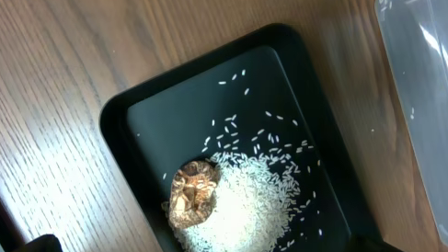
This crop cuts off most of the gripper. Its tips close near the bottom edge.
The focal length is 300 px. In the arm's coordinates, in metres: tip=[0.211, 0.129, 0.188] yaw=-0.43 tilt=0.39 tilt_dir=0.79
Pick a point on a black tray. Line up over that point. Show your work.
Black tray: at (157, 116)
Going straight down, the gripper lands at: (174, 159)
Gap right in the picture ≈ -0.016 m
Gap up in the picture ≈ 0.041 m
Picture right, in the arm's axes = (cos(yaw), sin(yaw)) = (cos(-0.43), sin(-0.43)) = (0.909, -0.417)
Picture up, in the arm's axes = (-sin(yaw), cos(yaw)) = (0.417, 0.909)
Move = gap right × picture right + gap up × picture up = -0.016 × (0.909, -0.417) + 0.041 × (0.417, 0.909) = (0.003, 0.044) m
Target = tip + move = (0.211, 0.129) + (0.003, 0.044) = (0.214, 0.173) m
Distance to move = √(0.003² + 0.044²) = 0.044 m
Lined up before the move (within 0.02 m)? 0.044 ≥ 0.02, so no
